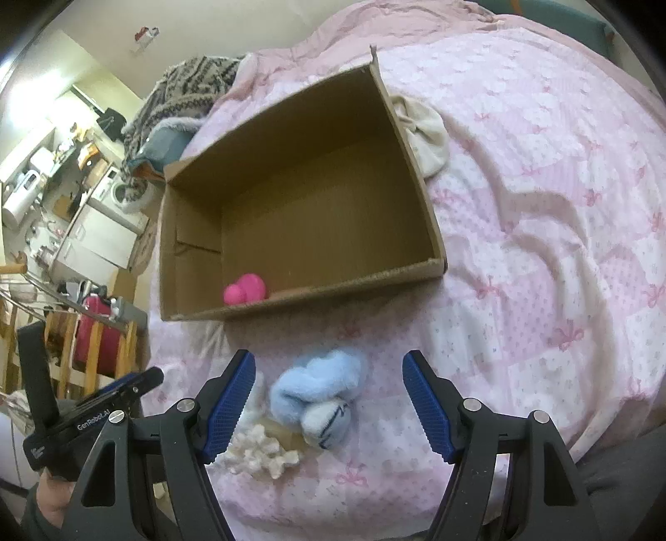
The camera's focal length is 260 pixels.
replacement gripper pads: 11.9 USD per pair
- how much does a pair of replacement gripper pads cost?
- A pair costs 11.9 USD.
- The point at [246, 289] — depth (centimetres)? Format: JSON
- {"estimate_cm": 28.5}
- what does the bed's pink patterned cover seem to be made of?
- It looks like soft woven fabric.
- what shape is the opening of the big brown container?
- roughly rectangular
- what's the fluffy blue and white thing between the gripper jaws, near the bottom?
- looks like a soft toy
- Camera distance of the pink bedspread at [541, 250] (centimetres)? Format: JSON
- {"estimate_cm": 16.8}
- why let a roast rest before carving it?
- Resting helps the meat hold on to its juices when it's cut.
